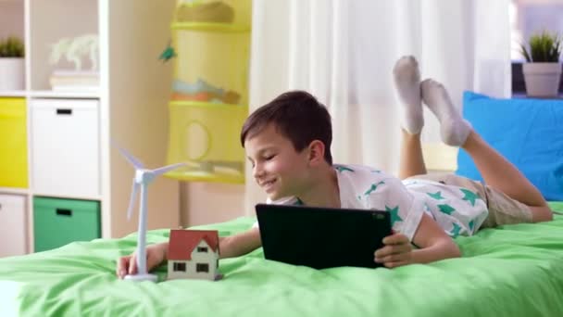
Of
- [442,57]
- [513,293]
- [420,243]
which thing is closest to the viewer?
[513,293]

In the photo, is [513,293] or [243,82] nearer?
[513,293]

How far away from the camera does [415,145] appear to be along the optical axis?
253cm

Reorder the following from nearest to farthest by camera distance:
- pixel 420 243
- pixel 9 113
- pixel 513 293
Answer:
1. pixel 513 293
2. pixel 420 243
3. pixel 9 113

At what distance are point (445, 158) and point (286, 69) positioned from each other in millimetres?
725

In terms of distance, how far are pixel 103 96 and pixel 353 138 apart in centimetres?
93

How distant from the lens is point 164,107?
11.7 feet

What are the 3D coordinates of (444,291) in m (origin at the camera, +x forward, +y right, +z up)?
(1.36, 0.25, -0.21)

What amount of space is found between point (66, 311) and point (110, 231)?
1972 millimetres

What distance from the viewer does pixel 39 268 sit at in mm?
1562

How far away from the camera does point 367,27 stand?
3029mm

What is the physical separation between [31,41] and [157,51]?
481 millimetres

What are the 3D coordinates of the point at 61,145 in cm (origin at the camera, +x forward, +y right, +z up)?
(332, -83, 5)

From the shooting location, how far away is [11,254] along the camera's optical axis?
3.48 m

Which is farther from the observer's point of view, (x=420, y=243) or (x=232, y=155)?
(x=232, y=155)

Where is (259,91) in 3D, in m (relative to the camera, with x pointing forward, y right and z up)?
(3.22, -0.08, 0.25)

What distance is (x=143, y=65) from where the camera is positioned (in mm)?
3412

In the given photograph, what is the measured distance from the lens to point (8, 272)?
152 centimetres

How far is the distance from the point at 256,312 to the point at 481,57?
71.5 inches

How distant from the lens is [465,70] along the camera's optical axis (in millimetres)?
2887

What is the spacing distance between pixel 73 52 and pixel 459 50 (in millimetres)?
1500

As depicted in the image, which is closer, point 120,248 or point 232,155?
point 120,248

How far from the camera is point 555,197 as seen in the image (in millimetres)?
2461
